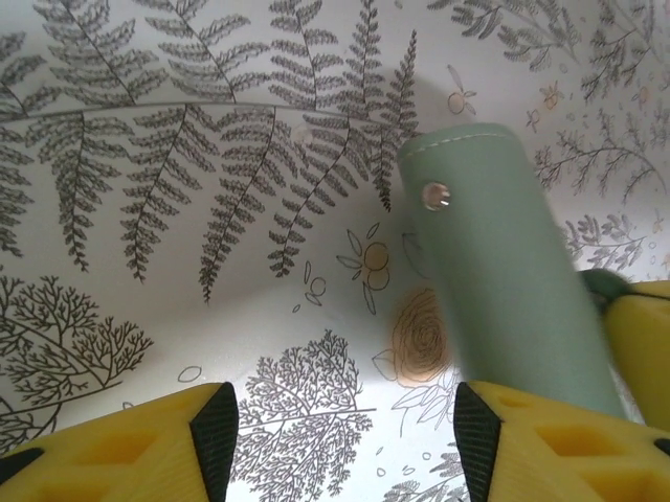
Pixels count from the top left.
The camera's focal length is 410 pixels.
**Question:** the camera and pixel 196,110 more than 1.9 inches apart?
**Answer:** Yes

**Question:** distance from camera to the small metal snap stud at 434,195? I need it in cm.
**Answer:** Roughly 11.1 centimeters

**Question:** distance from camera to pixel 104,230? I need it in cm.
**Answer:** Roughly 9.6 centimeters

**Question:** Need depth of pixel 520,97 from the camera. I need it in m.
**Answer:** Roughly 0.174 meters

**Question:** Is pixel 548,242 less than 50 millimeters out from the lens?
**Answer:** No

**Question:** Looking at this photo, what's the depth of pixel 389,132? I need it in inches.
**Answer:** Roughly 5.4 inches

